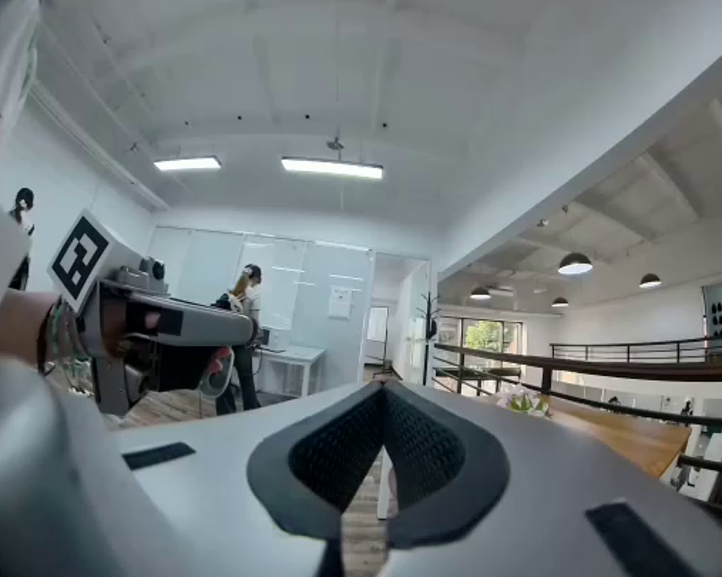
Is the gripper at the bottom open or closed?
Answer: Closed, fingertips touching
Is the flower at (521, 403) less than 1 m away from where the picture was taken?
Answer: Yes
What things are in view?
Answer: Gripper fingers, another device with a black-and-white marker, people, a white table, ceiling lights, a coat stand, a railing, flowers and a wooden surface.
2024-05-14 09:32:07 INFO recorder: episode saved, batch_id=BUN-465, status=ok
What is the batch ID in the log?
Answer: BUN-465
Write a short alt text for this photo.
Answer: A wide-angle view from a gripper in a bright, white-walled room with people working and a railing on the right.
